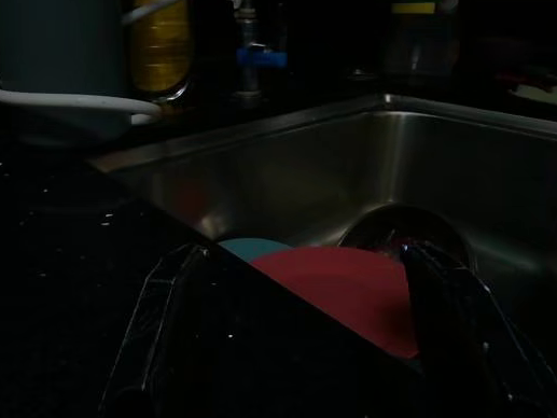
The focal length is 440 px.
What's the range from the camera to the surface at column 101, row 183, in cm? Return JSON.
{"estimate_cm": 32}
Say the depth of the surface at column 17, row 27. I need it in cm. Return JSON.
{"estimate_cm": 34}
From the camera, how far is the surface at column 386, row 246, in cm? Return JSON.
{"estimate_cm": 53}
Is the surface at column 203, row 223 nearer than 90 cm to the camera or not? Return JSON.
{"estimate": true}
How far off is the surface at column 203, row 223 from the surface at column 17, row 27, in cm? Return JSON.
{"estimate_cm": 25}
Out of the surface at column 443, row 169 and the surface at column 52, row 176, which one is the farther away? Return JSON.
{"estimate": "surface at column 443, row 169"}
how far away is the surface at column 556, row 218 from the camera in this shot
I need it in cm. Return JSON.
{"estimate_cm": 56}
